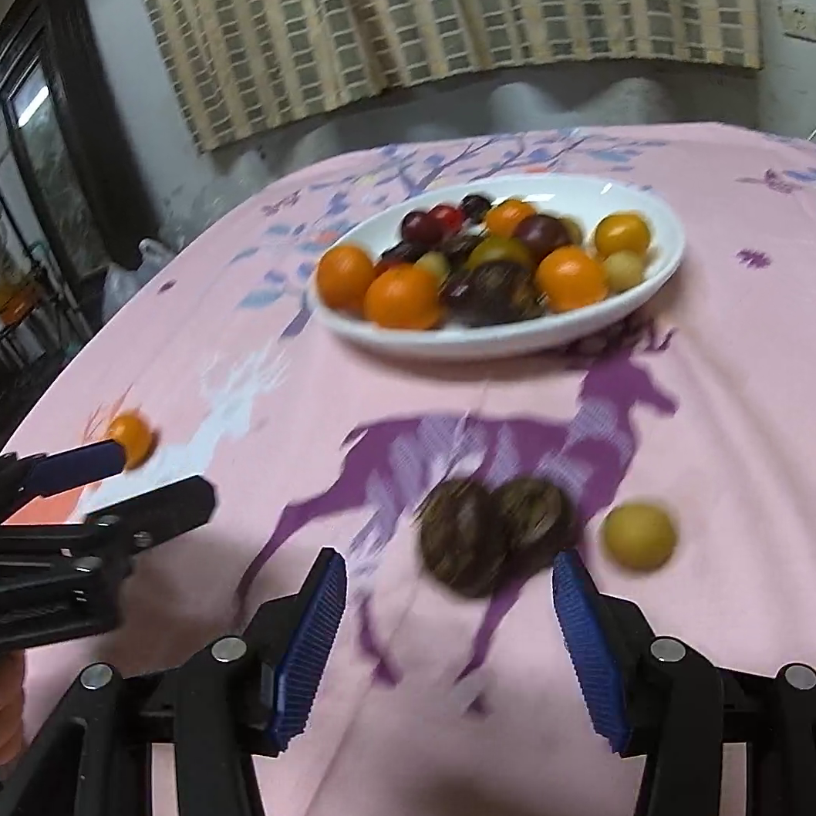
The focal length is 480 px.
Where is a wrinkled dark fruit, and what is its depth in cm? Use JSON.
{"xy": [463, 551], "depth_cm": 14.7}
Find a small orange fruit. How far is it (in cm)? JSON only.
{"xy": [402, 301], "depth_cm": 25.5}
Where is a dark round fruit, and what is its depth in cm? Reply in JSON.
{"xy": [419, 227], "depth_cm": 33.0}
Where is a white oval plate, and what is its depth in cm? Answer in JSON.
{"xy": [587, 200], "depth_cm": 34.1}
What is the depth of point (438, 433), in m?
0.23
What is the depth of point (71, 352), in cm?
177.7
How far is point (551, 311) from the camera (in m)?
0.25
